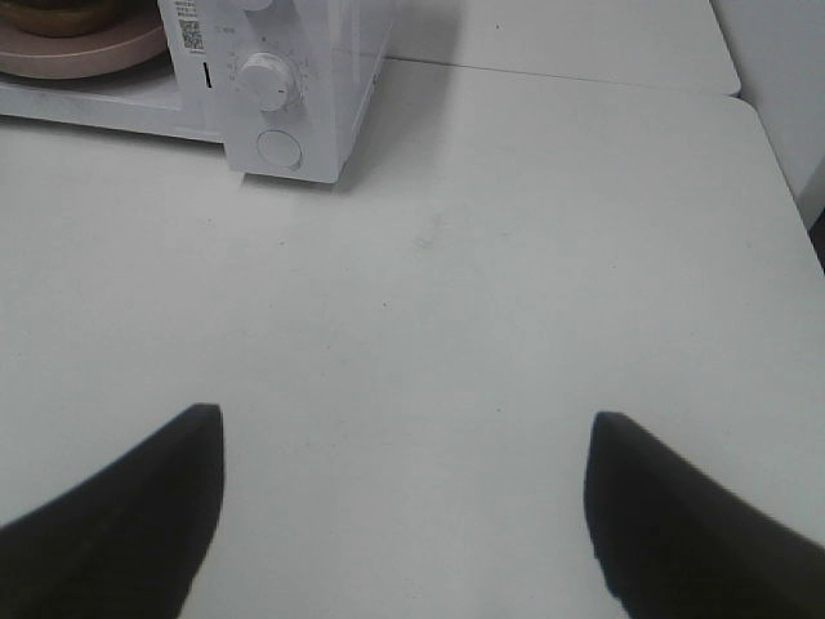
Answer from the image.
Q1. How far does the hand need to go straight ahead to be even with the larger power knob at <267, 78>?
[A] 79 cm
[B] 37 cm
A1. B

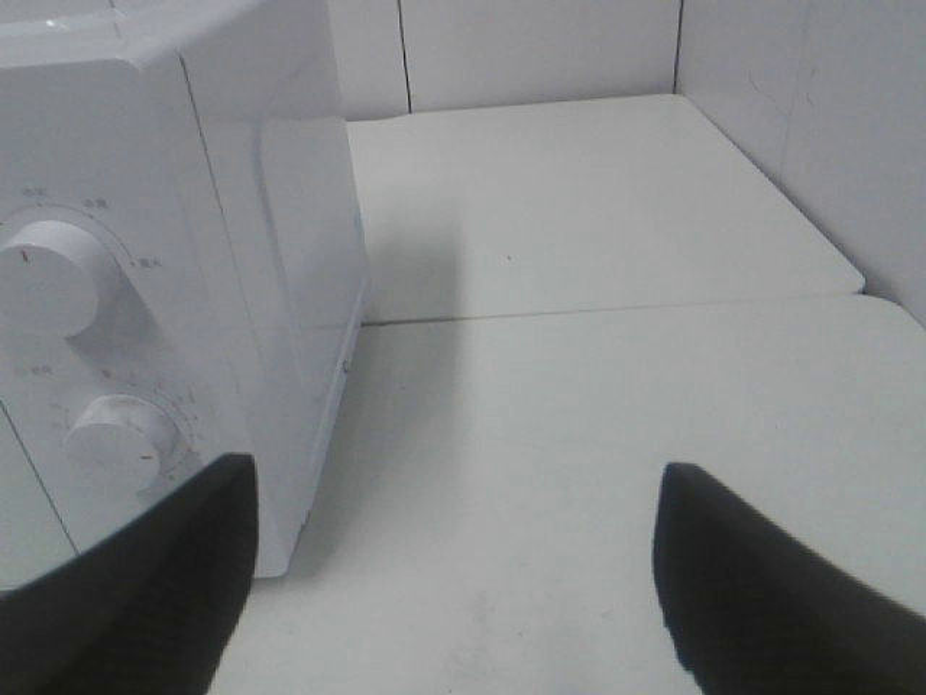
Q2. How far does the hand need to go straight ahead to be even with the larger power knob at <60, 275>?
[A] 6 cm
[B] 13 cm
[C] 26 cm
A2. B

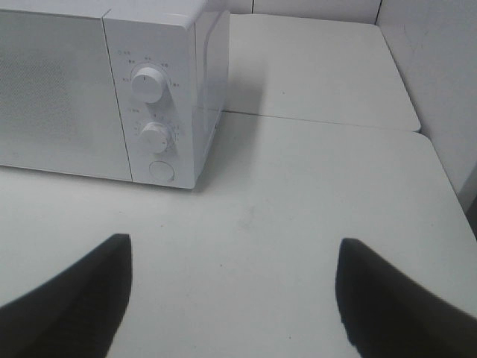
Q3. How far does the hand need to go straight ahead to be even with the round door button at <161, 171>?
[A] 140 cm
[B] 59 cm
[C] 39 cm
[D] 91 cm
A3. C

